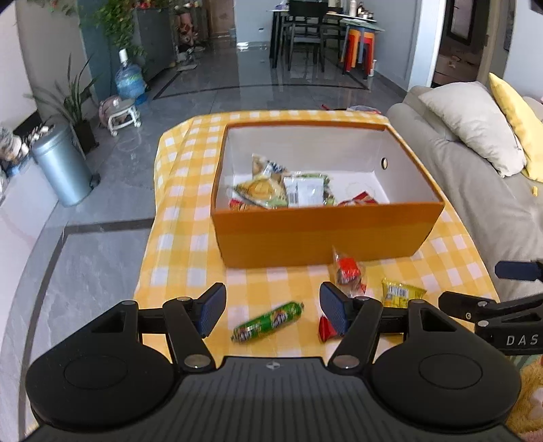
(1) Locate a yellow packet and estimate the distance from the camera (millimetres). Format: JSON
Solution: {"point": [400, 292], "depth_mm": 305}
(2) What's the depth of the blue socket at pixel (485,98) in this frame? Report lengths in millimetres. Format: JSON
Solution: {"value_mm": null}
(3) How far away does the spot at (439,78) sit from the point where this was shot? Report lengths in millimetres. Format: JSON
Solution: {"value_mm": 2360}
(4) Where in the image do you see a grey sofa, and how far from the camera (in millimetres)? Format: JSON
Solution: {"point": [475, 190], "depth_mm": 527}
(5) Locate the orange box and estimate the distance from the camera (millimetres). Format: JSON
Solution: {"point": [322, 227], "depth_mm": 293}
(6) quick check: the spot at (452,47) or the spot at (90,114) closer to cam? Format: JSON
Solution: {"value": "spot at (90,114)"}
